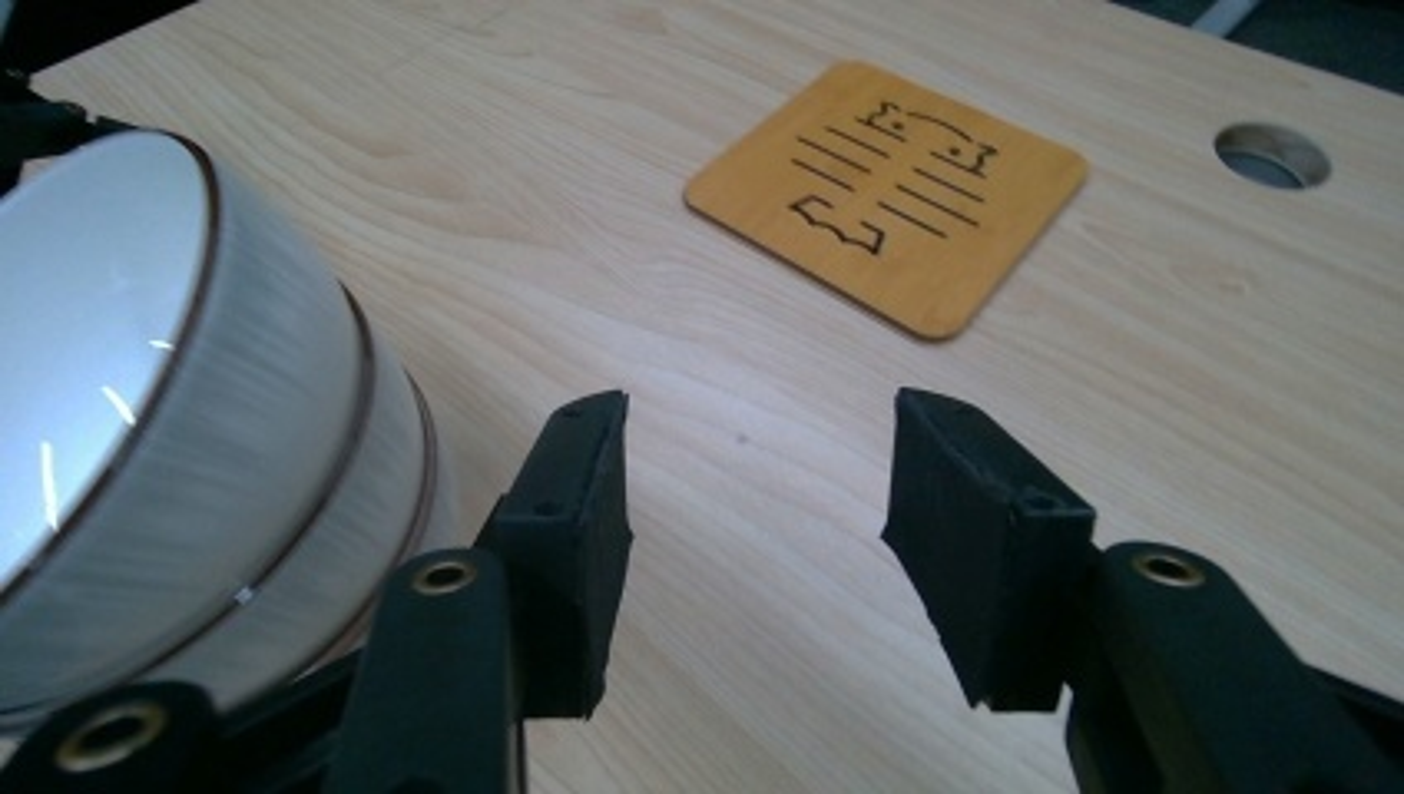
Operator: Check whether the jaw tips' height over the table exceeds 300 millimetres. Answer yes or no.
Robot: no
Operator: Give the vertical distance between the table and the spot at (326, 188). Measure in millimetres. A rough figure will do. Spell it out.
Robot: zero millimetres
